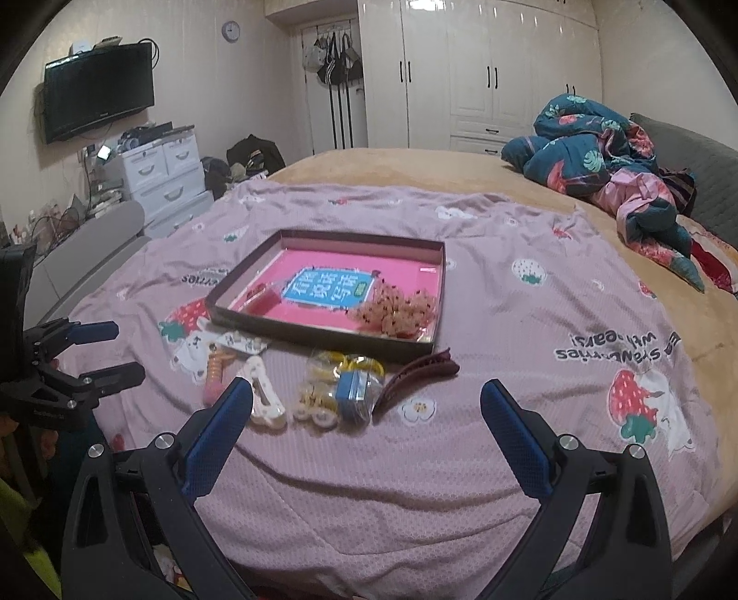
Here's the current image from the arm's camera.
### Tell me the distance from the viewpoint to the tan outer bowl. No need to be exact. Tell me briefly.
This photo doesn't show any tan outer bowl.

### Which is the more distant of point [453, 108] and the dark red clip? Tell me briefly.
Farther: point [453, 108]

